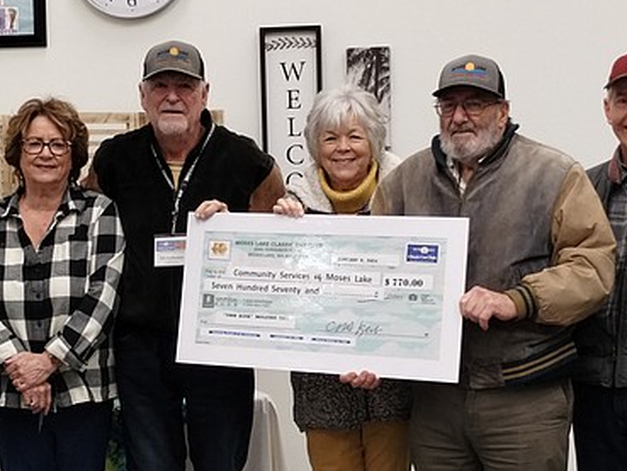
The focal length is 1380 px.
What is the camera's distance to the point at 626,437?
11.9 ft

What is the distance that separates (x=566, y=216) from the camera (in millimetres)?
3460

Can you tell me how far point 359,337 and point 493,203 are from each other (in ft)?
1.58

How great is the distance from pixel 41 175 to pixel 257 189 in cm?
61

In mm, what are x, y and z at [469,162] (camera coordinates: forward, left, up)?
(3577, -395, 186)

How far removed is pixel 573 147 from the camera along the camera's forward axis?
5.37 meters

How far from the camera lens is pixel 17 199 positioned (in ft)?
12.5

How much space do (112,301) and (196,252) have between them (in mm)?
271

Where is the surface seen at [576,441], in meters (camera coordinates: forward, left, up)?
(3.64, -0.68, -0.53)

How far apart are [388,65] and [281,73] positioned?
16.2 inches

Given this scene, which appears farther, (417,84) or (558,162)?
(417,84)

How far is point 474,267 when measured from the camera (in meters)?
3.54

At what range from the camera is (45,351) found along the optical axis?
3.72 metres

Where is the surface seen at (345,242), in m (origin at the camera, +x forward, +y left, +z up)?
(3.63, -0.08, -0.02)

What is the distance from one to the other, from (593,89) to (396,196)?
1.90 metres

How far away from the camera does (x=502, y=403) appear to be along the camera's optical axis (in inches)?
138

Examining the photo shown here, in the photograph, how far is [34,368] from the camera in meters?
3.67

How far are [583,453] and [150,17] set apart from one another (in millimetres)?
2618

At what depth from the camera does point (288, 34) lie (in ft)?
17.6

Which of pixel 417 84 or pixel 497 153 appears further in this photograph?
pixel 417 84
